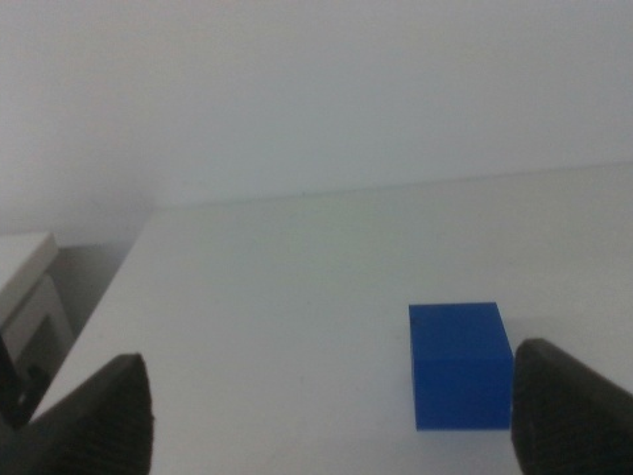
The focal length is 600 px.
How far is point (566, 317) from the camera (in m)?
0.41
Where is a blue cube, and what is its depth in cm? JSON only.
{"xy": [460, 366], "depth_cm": 30.6}
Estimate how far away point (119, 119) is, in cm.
61.8
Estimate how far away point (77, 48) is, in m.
0.58
